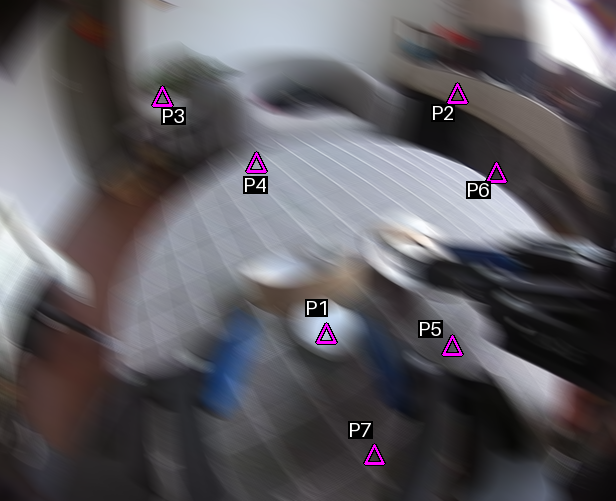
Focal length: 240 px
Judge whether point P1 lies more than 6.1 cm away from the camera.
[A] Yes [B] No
A
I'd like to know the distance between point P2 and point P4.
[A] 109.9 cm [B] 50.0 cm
A
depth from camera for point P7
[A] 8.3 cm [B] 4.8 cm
A
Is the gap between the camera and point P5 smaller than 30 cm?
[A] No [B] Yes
B
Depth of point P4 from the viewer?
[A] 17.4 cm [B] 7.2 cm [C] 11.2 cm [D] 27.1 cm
D
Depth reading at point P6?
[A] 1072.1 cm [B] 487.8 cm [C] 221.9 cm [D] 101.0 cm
D
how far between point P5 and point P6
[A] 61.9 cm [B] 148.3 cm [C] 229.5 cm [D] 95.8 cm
B
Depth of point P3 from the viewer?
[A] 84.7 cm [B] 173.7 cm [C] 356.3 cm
A
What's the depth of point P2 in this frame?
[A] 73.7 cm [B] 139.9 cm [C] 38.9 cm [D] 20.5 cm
A
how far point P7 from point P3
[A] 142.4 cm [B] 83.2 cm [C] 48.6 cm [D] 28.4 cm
A
